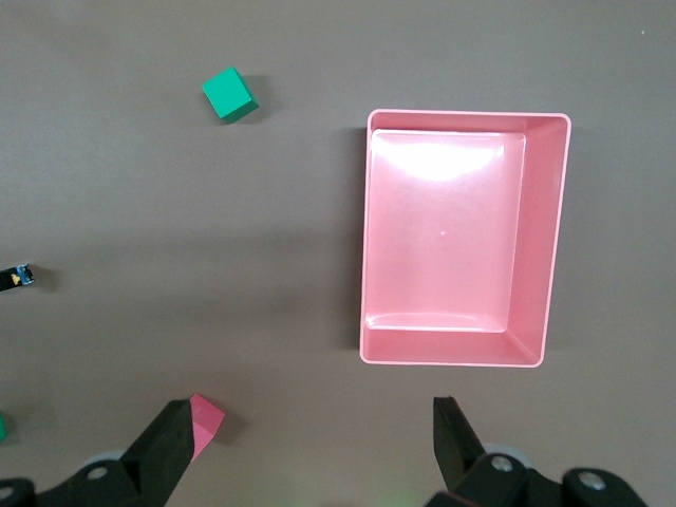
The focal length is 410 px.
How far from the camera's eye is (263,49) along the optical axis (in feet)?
1.83

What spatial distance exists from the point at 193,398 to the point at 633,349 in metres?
0.70

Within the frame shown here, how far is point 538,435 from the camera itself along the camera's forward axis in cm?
66.2

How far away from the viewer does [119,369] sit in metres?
0.66

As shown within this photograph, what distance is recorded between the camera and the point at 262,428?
67.2cm

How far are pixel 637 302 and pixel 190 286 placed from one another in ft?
2.24

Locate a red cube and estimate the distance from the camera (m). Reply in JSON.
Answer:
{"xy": [207, 418], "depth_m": 0.634}

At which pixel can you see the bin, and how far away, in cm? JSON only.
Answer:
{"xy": [549, 244], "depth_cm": 51.0}

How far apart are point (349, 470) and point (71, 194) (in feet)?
2.03

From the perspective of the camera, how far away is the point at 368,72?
56.2 centimetres

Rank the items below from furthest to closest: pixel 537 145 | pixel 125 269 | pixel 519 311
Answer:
pixel 125 269 → pixel 519 311 → pixel 537 145

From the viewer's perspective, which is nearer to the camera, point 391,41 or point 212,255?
point 391,41

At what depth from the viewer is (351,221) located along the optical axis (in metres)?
0.60

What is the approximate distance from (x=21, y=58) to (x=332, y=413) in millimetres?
694

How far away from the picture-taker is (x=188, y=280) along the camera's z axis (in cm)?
62.6

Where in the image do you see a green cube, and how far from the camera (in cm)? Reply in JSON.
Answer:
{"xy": [230, 93], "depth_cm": 52.6}

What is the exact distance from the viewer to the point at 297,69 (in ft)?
1.85

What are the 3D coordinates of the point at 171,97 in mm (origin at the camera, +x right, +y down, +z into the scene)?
(-239, -223, 575)

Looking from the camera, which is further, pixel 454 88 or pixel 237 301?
pixel 237 301

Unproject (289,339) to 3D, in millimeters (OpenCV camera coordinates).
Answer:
(-79, 132, 641)
